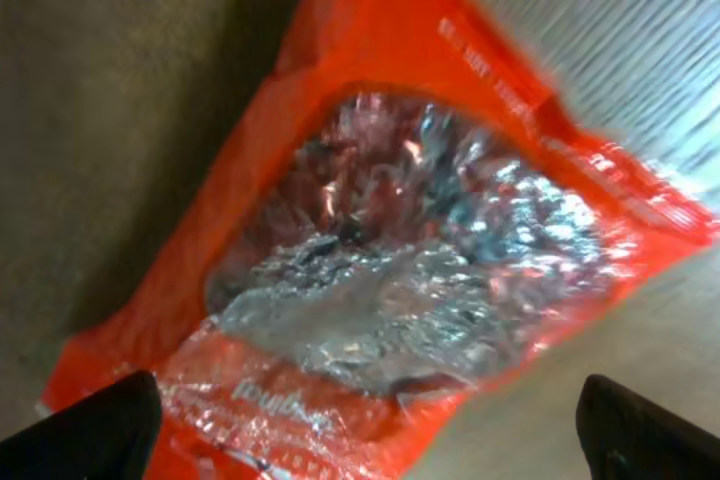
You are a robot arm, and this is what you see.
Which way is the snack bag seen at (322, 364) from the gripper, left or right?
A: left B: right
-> A
